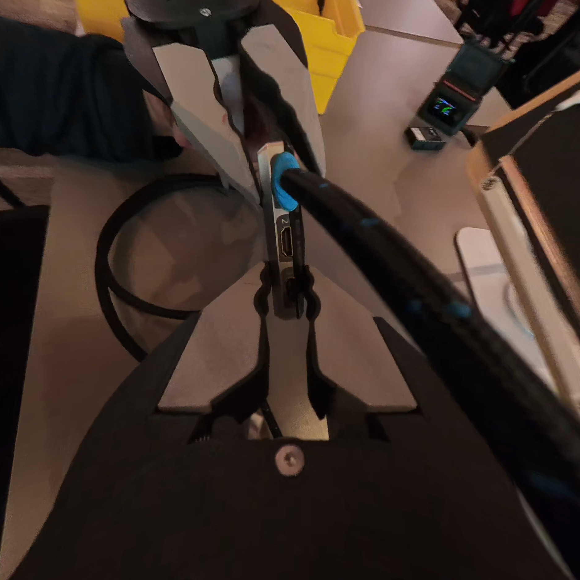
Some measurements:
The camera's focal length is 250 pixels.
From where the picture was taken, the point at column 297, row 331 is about 23 centimeters away.
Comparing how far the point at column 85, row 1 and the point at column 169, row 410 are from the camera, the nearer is the point at column 169, row 410.
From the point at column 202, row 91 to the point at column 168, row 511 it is 16 centimeters.
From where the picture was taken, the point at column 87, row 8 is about 24 centimeters away.
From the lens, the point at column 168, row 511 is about 4 centimeters away.
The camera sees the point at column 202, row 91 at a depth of 12 centimeters.
